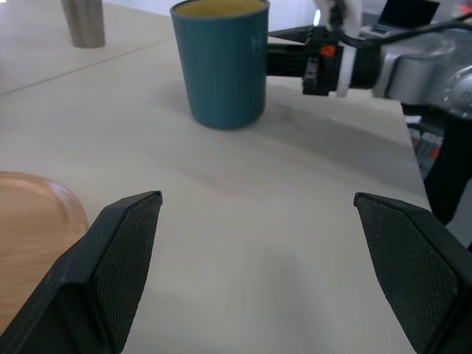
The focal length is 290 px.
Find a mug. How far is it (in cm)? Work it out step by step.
Pixel: (222, 66)
Edge pixels: (181, 64), (265, 64)
Span in the image = 265 - 181 = 84 px
Real span ≈ 7.5 cm
Depth = focal length * real span / span in the image = 290 * 7.5 / 84 = 25.9 cm
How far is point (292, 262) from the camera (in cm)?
16.4
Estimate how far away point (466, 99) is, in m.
0.226
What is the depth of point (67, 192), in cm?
18.1
